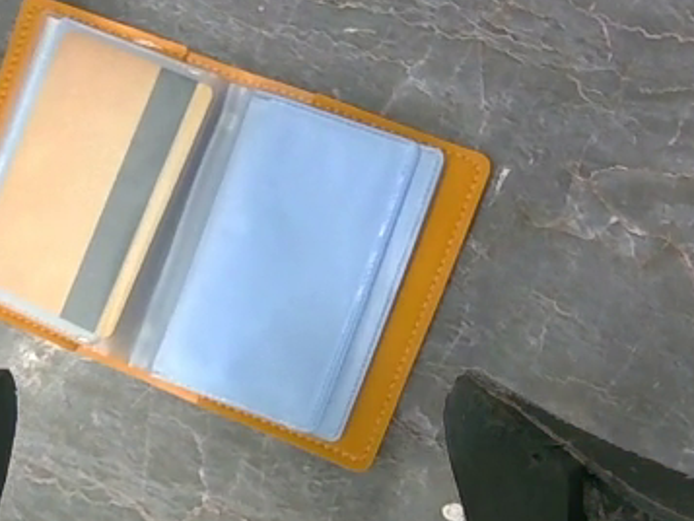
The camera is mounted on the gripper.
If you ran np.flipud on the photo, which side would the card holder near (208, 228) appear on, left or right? Left
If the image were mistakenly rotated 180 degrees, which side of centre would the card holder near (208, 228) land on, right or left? Right
